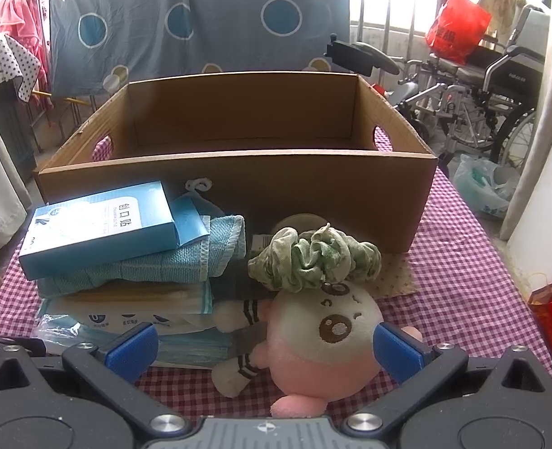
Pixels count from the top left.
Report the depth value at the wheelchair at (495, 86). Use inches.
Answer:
Roughly 36.9 inches.
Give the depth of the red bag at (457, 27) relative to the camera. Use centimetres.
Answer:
The red bag at (457, 27) sits about 105.4 centimetres away.
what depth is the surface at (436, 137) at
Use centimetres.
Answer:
I'd estimate 159.2 centimetres.
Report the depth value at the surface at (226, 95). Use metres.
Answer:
Estimated at 0.484 metres.
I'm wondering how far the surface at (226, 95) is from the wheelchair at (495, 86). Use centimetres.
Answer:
I'd say 100.7 centimetres.
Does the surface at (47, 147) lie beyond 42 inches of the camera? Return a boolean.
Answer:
true
